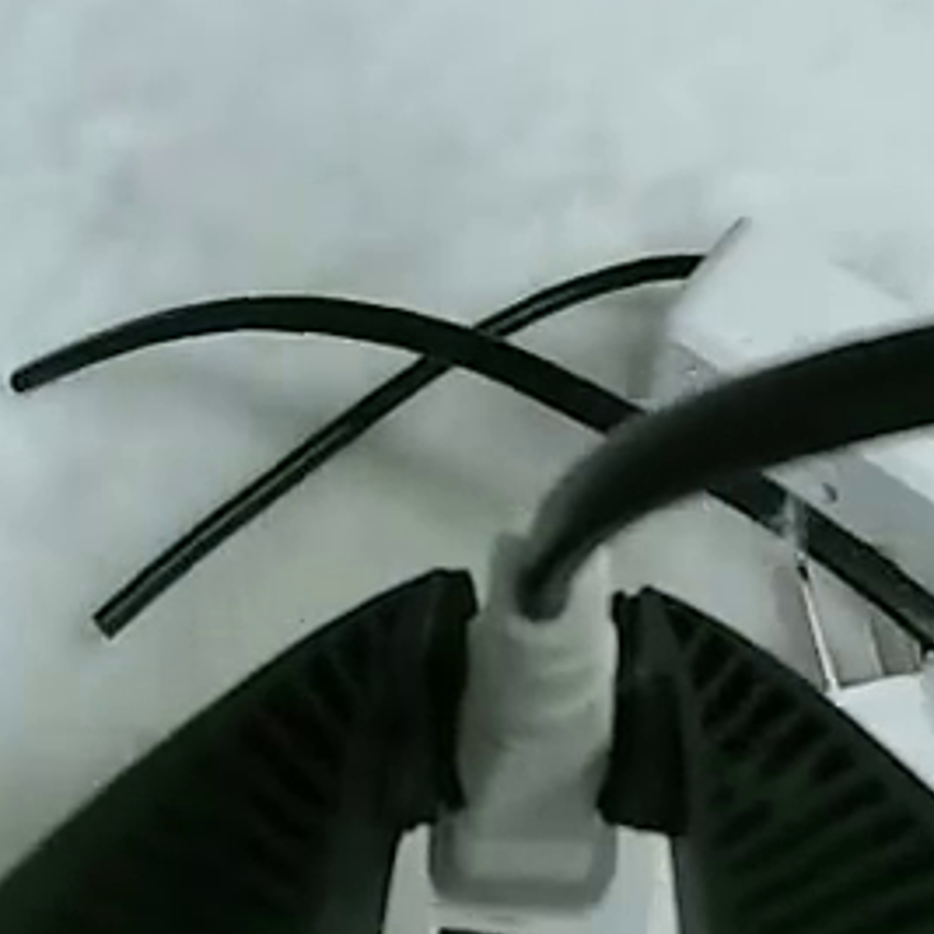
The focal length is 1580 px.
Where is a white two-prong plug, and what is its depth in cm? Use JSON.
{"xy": [533, 715], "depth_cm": 11.9}
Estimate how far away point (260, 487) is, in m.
0.203
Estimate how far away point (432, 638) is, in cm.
12.3
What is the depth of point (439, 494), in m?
0.207
